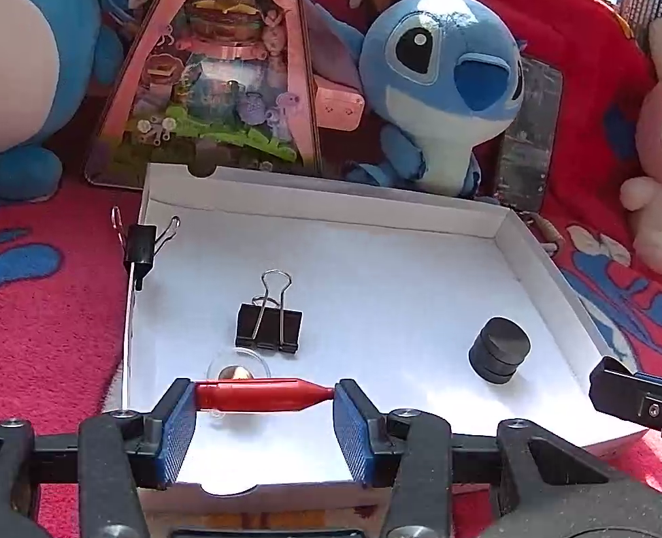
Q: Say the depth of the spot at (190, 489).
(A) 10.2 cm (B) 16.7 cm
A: B
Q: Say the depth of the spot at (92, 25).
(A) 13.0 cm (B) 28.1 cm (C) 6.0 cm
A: B
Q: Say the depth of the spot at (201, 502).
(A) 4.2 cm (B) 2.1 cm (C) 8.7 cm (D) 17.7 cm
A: D
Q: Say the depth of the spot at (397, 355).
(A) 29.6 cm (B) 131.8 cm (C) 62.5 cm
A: A
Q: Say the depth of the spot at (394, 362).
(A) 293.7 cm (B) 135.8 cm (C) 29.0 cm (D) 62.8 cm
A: C
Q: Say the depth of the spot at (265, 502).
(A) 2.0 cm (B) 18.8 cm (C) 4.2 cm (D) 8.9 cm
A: B
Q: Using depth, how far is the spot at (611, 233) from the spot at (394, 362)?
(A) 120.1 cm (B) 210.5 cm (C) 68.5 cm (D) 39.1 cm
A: D
